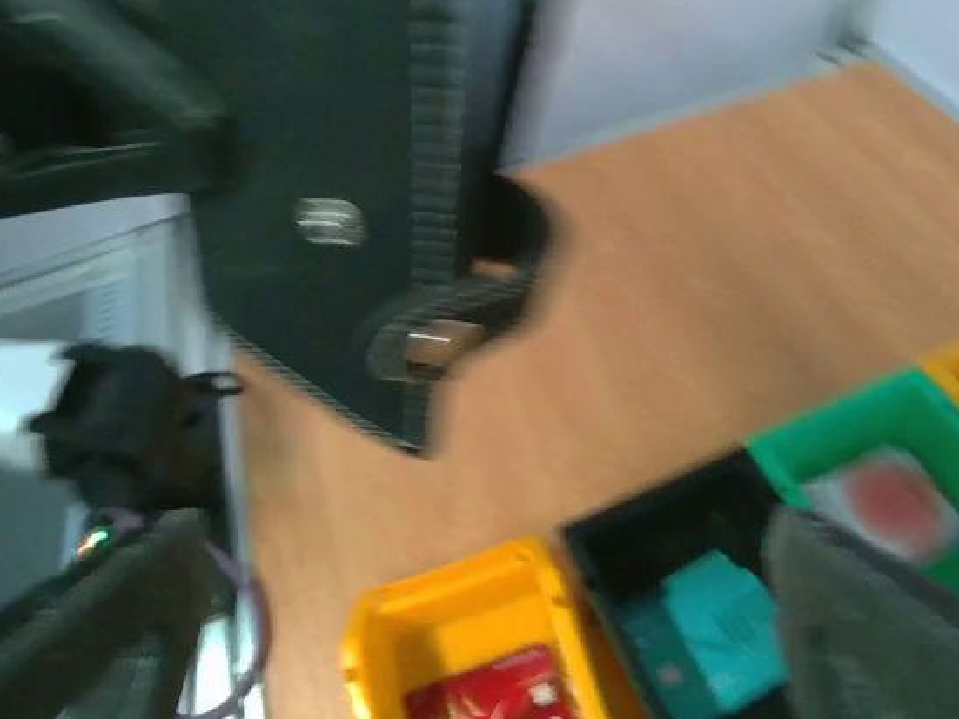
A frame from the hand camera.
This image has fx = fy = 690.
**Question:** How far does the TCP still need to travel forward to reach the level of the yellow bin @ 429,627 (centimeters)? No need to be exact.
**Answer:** 22 cm

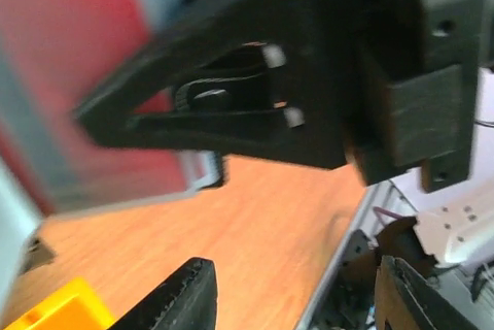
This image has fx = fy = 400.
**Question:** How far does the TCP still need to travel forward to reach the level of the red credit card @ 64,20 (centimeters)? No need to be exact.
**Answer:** 3 cm

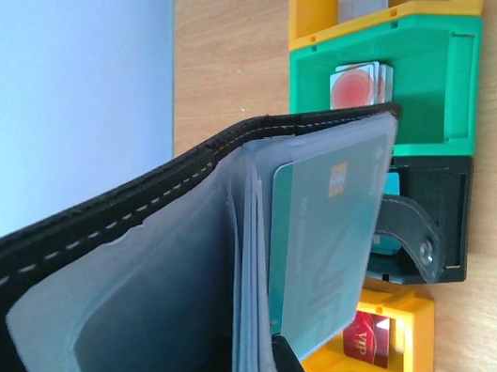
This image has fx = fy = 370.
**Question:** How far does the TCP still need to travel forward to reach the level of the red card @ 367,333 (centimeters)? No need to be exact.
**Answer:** 28 cm

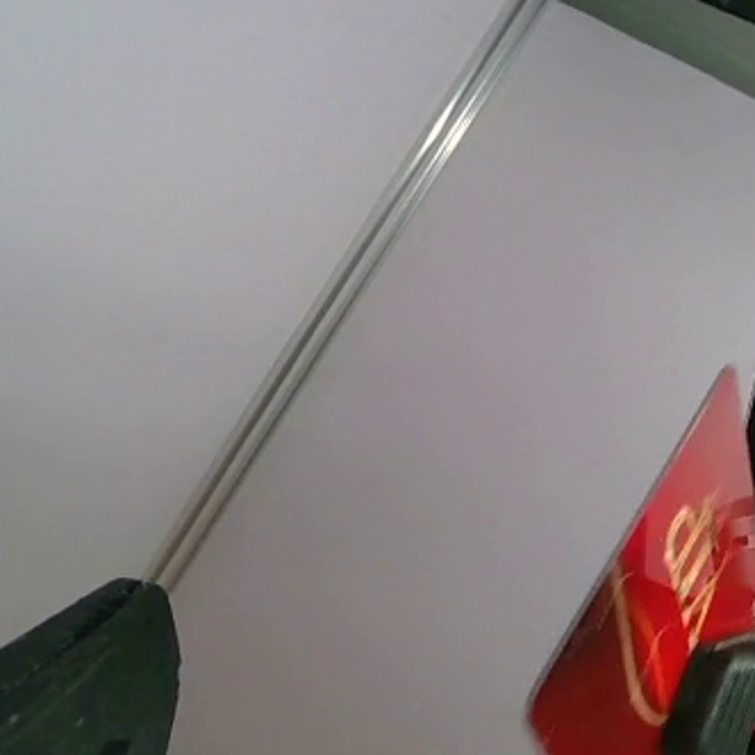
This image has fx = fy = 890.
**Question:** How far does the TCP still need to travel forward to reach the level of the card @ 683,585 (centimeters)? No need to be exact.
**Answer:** 2 cm

